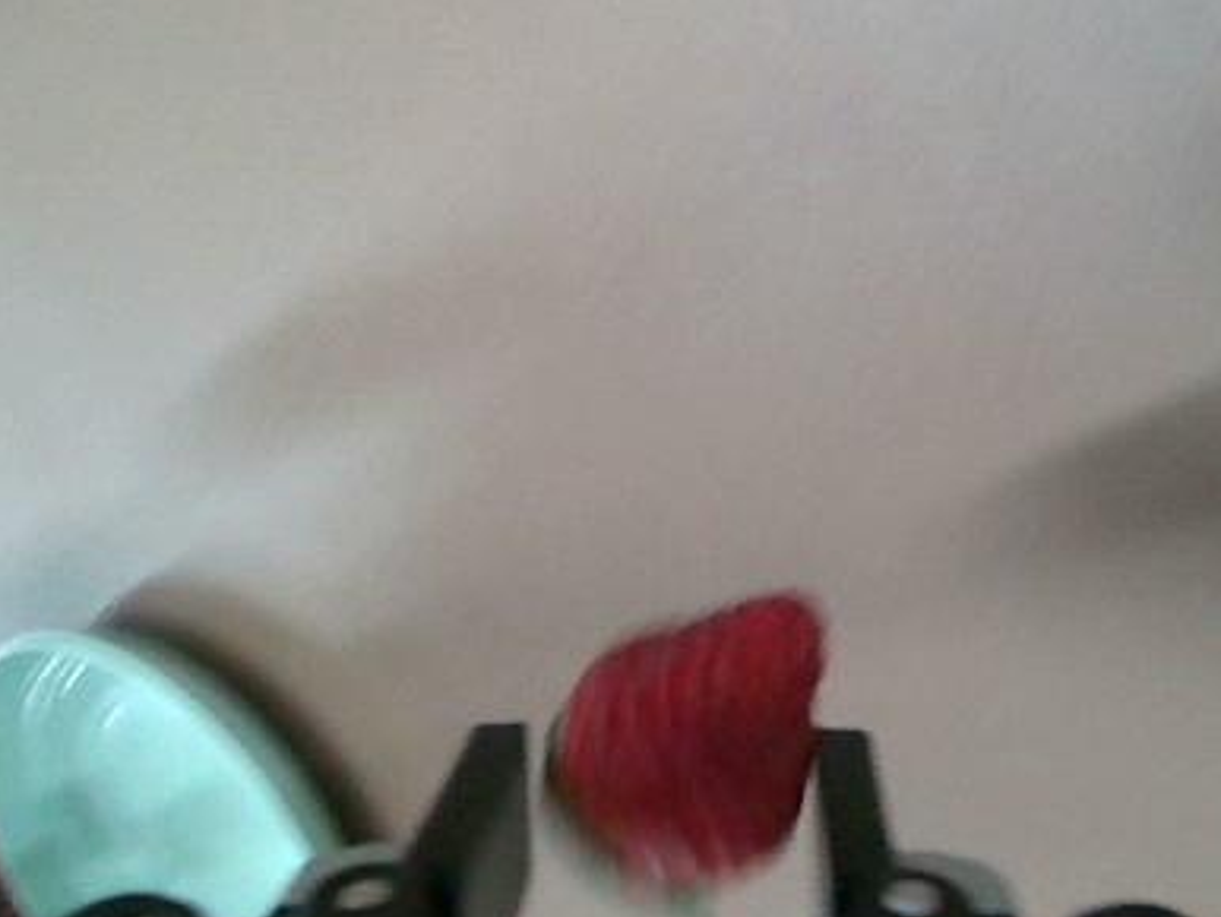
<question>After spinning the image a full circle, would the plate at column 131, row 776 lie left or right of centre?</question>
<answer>left</answer>
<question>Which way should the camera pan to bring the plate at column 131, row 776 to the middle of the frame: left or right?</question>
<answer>left</answer>
